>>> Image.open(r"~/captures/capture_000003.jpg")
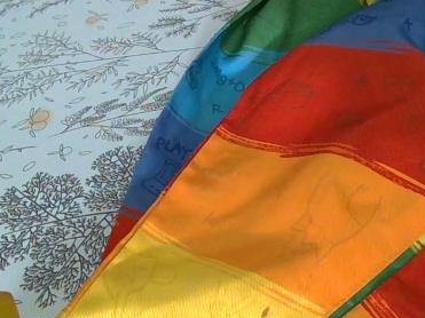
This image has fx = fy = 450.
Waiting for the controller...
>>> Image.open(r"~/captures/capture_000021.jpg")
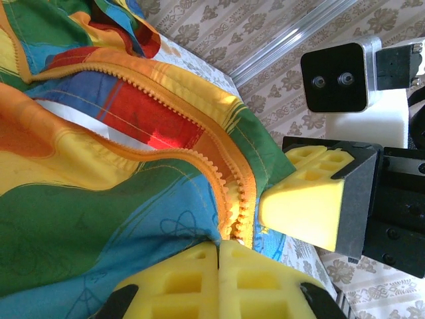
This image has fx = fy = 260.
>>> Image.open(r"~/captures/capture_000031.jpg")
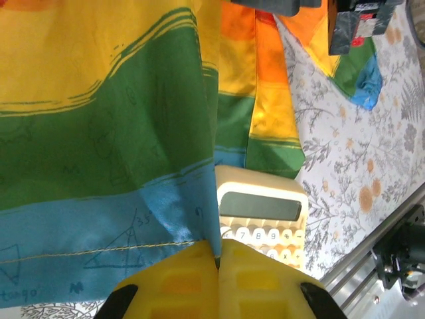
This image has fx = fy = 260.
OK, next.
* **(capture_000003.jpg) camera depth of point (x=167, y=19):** 30.8 cm.
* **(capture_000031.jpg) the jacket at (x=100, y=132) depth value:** 16.3 cm.
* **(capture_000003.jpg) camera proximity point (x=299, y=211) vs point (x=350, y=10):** Point (x=299, y=211).
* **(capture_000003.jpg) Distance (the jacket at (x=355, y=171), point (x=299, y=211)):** 2.8 cm.
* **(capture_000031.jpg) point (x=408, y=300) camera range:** 44.5 cm.
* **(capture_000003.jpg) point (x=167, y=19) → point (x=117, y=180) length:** 13.8 cm.
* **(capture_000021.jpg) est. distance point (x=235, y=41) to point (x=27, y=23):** 57.5 cm.
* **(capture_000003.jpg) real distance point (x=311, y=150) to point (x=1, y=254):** 14.4 cm.
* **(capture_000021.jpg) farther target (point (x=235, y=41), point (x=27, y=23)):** Point (x=235, y=41).
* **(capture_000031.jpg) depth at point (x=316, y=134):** 32.9 cm.
